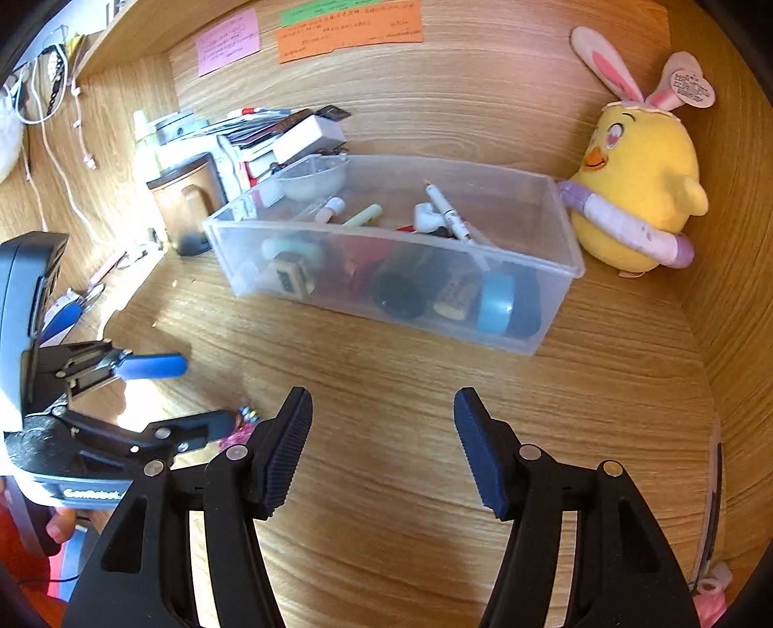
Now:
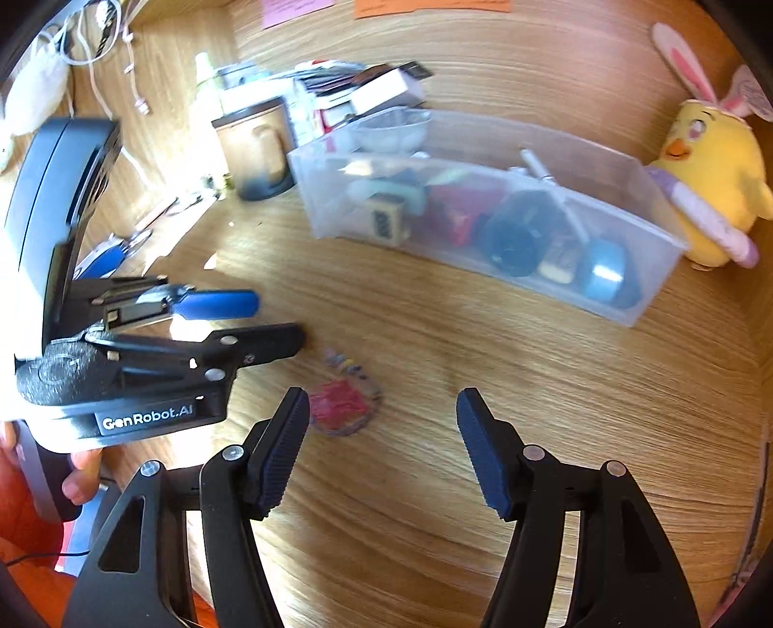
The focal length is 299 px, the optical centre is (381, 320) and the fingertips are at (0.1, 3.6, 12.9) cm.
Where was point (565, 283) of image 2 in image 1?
[459, 320]
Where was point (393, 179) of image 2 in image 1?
[294, 238]
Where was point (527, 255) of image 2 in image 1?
[413, 301]
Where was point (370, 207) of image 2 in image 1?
[274, 268]
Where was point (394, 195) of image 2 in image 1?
[295, 254]
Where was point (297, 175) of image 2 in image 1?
[212, 241]
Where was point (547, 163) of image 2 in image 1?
[454, 195]
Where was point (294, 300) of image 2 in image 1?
[217, 356]
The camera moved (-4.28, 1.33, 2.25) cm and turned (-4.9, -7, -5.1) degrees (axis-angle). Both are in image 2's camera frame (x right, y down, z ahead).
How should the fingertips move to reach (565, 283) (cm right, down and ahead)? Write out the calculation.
Same point in image 1: (459, 320)
Lens distortion: too large to triangulate
Estimated depth ≈ 15.7 cm
Right of the camera ≈ 11.3 cm
Down from the camera ≈ -2.2 cm
Offset = (right, down, depth) - fingertips = (11.3, -2.2, 15.7) - (0.1, 3.6, 12.9) = (11.2, -5.8, 2.8) cm
Between the fingers? no
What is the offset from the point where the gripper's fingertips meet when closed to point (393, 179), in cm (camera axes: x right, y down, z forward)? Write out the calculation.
Same point in image 1: (294, 238)
Lens distortion: too large to triangulate
Estimated depth ≈ 16.5 cm
Right of the camera ≈ 0.7 cm
Down from the camera ≈ -8.4 cm
Offset = (right, down, depth) - fingertips = (0.7, -8.4, 16.5) - (0.1, 3.6, 12.9) = (0.6, -12.0, 3.6) cm
Between the fingers? no
